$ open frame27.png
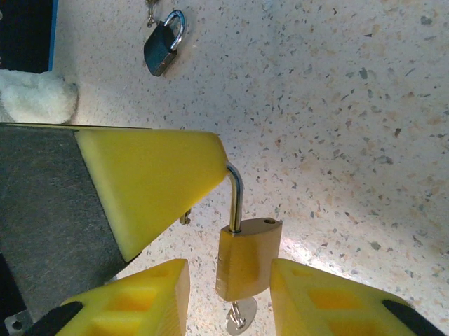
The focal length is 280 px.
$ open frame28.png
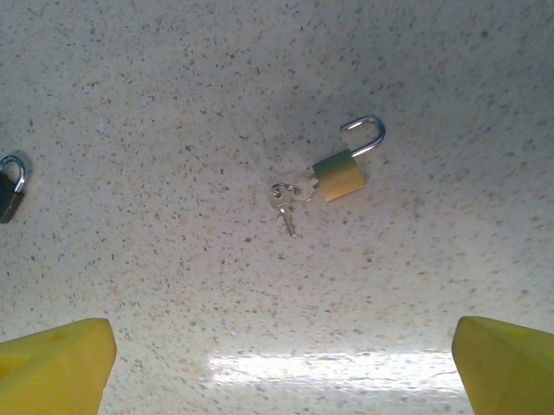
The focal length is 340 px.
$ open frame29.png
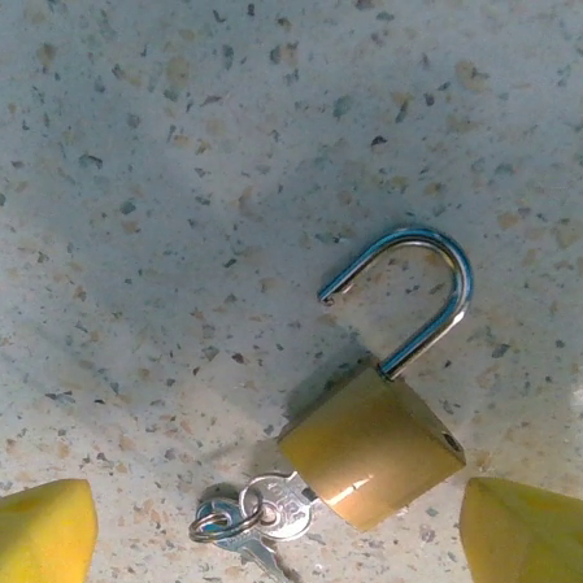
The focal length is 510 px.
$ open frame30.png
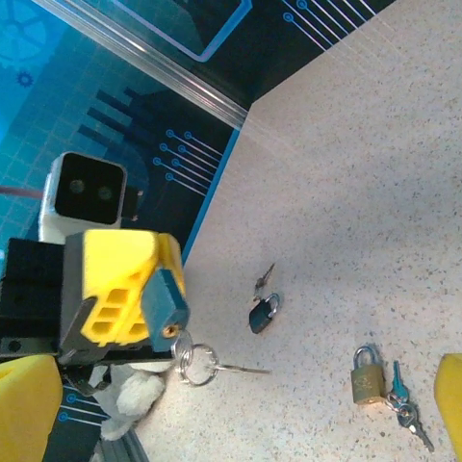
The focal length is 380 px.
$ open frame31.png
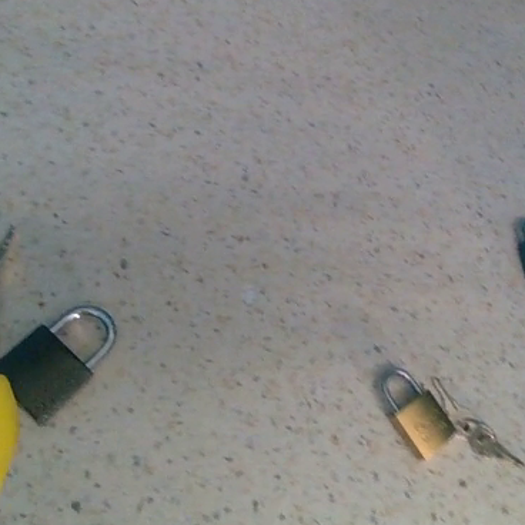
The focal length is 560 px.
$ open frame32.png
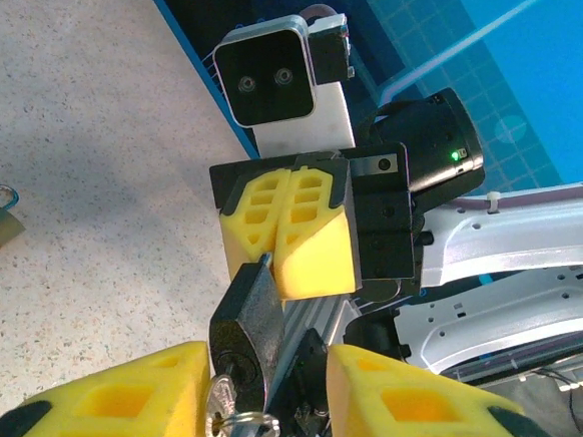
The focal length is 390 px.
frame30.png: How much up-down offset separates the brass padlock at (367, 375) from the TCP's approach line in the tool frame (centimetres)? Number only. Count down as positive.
14.6
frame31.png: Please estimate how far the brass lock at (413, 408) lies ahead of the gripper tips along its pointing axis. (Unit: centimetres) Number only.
12.9
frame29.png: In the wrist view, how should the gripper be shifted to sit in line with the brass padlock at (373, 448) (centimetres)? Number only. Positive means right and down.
(1.6, -1.3)
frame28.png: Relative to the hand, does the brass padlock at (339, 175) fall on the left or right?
right
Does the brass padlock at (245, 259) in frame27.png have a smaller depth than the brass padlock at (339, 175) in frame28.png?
Yes.
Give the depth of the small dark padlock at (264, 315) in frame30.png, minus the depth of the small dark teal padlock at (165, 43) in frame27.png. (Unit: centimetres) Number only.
22.3
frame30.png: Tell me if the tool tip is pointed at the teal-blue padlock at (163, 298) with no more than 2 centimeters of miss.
No.
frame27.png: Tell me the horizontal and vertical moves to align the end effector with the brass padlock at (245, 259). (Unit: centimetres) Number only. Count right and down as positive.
(0.5, -0.5)
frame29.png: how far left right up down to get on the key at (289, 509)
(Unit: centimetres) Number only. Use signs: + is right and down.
(0.2, 1.3)
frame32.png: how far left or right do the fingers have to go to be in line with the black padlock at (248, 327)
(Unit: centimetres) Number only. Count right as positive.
-0.5
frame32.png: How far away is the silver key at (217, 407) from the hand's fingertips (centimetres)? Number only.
1.5
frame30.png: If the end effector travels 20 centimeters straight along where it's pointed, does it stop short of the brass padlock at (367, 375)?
No.
